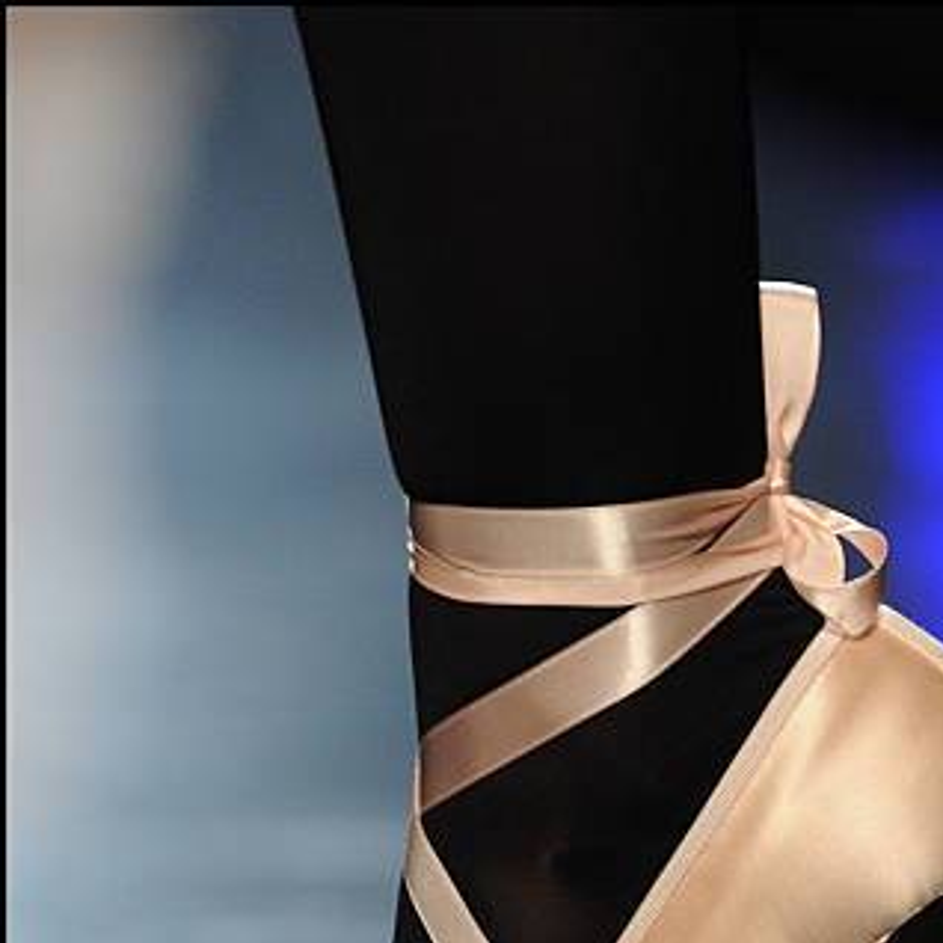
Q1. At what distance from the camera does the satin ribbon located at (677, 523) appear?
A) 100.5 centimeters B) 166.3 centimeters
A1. A

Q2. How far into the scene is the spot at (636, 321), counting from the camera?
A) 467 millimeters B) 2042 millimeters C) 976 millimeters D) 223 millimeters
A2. C

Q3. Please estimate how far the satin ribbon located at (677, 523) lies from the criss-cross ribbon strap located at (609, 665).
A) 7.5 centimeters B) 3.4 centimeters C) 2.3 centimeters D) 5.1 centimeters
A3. B

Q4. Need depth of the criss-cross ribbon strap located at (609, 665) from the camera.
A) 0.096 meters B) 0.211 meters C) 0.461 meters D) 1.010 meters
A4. D

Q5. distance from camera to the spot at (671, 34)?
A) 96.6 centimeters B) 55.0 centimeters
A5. A

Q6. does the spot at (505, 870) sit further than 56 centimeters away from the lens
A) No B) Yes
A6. B

